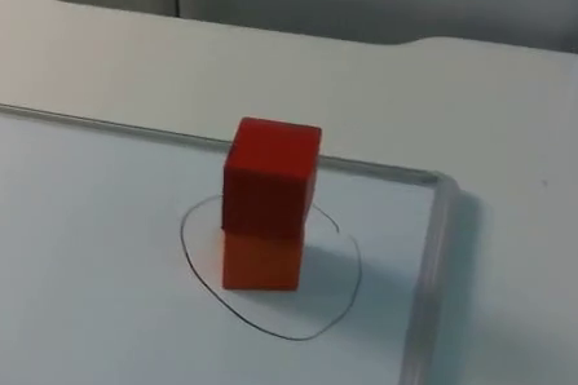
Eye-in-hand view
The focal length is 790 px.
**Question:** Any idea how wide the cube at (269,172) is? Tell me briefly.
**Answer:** roughly 5cm

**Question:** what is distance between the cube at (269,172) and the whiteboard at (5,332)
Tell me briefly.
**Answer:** roughly 19cm

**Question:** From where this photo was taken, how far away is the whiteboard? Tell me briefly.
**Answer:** 50cm, roughly.

